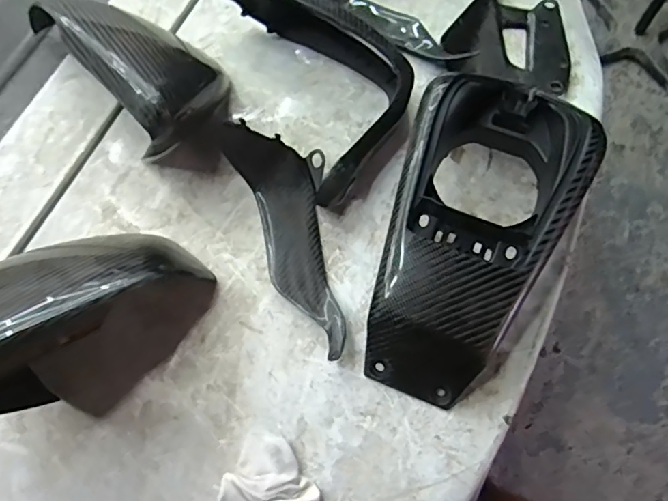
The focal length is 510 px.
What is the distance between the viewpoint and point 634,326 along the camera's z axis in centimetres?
161.0

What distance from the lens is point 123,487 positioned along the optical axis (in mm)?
451

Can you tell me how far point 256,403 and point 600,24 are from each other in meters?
2.187

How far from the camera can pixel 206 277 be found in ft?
1.623

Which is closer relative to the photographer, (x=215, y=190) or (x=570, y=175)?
(x=570, y=175)

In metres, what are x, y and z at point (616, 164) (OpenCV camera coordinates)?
(0.977, -0.293, 1.744)

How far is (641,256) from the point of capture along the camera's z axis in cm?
159.3

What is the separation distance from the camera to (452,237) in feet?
1.507

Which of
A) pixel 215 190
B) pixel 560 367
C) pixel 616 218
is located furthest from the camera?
pixel 616 218

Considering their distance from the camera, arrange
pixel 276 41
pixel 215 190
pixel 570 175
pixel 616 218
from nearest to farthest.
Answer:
1. pixel 570 175
2. pixel 215 190
3. pixel 276 41
4. pixel 616 218

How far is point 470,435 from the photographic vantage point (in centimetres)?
44.9

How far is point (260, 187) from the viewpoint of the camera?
53.0cm

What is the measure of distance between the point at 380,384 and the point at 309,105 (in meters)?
0.316

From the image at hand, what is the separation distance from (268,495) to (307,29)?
50.0 cm

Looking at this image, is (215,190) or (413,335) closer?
(413,335)

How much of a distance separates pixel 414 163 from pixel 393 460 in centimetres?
26.8

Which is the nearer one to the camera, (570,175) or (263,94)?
(570,175)

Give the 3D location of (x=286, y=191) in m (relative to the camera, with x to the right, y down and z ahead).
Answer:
(-0.047, -0.058, 0.531)

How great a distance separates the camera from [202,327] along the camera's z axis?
48.9cm

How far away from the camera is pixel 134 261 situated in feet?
1.410

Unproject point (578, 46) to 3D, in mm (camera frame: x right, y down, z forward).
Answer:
(309, -253, 649)

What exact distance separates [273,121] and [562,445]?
4.122 ft

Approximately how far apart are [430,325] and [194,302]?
22.5 cm
